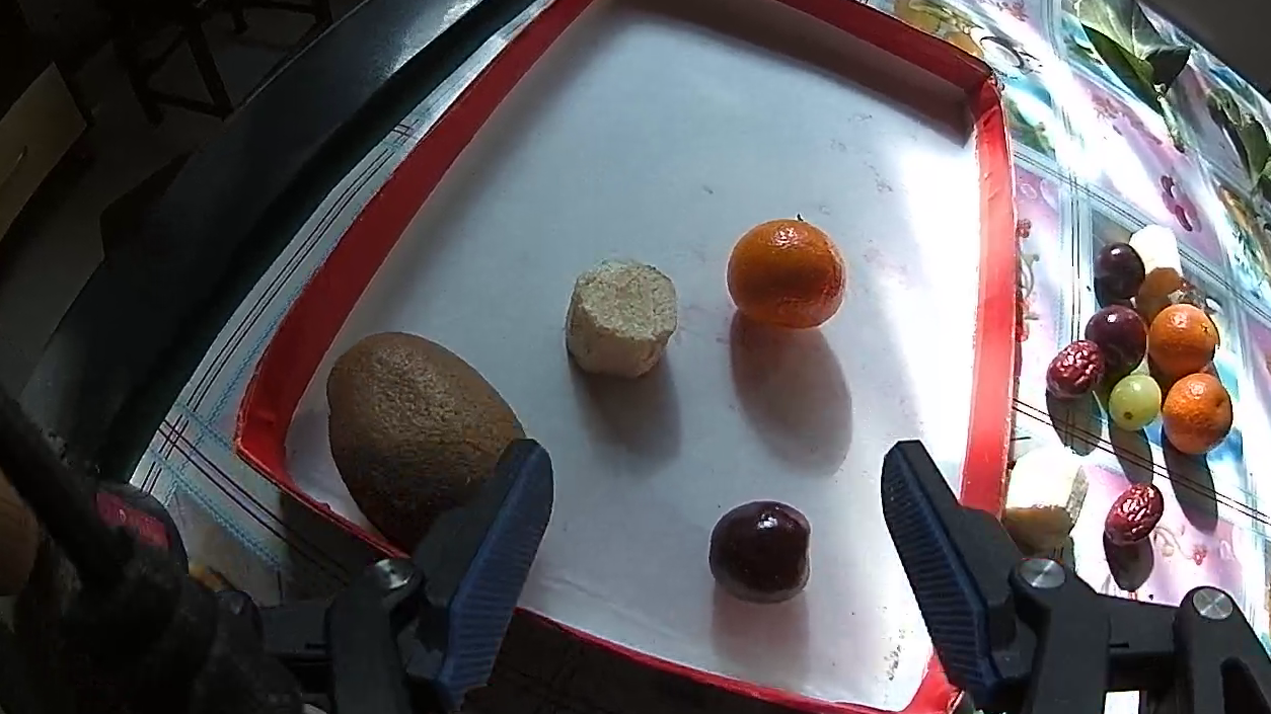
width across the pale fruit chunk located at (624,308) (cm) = 3.1
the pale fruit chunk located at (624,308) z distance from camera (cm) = 17.5
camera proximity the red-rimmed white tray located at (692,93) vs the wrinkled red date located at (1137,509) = wrinkled red date
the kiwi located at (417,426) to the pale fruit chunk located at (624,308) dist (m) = 0.068
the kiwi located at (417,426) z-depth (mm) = 127
